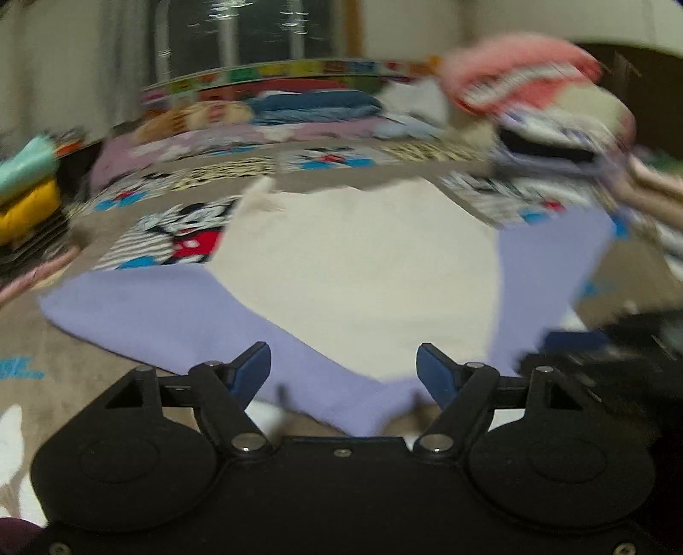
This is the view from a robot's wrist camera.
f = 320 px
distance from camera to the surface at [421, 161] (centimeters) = 74.4
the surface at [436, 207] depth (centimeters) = 39.1
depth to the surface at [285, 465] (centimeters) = 5.4
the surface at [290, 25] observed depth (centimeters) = 134.6
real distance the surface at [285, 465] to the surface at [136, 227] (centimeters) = 56.5
